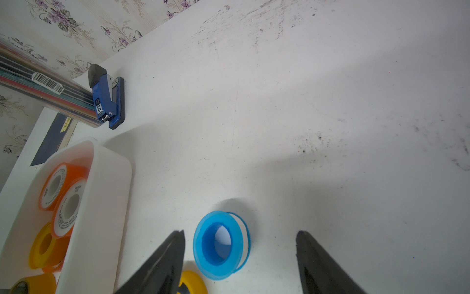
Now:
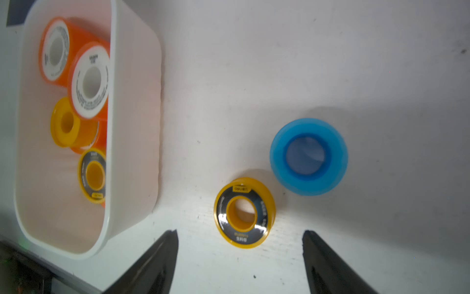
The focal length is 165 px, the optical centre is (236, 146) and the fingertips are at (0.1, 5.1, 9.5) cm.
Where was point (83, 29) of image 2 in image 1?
[78, 167]
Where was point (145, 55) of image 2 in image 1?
[115, 179]
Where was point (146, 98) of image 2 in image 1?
[111, 211]
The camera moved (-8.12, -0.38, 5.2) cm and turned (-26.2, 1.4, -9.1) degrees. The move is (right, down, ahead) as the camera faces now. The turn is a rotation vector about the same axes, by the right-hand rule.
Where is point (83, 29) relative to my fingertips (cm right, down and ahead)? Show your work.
Match in image 1: (78, 167)
Lens distortion: small, but non-square pixels can throw off triangulation
Depth by eye ≈ 19.1 cm
Right of the camera ≈ -17.8 cm
Down from the camera ≈ -12.6 cm
Offset = (right, down, depth) − fingertips = (-17.8, -12.6, 19.1) − (0.1, 5.1, 9.5) = (-17.9, -17.7, 9.6) cm
Between the fingers? no
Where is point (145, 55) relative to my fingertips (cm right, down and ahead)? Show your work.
Match in image 1: (115, 179)
Lens distortion: small
Without the rotation = (115, 179) rotated by (26.2, -1.4, 9.1) degrees = (106, 81)
Shift in x = 106 − 145 = -39 px
Pixels from centre = 106 − 236 = -130 px
Depth = (focal length × move right − pixels from centre × move ahead) / shift = (165 × (-8.12) − (-130) × 5.2) / (-39) = (-1339.8 − (-676)) / (-39) = -663.8 / (-39) = 17.0 cm
Right of the camera ≈ -9.4 cm
Down from the camera ≈ -8.7 cm
Offset = (right, down, depth) − fingertips = (-9.4, -8.7, 17.0) − (0.1, 5.1, 9.5) = (-9.5, -13.8, 7.5) cm
Between the fingers? no
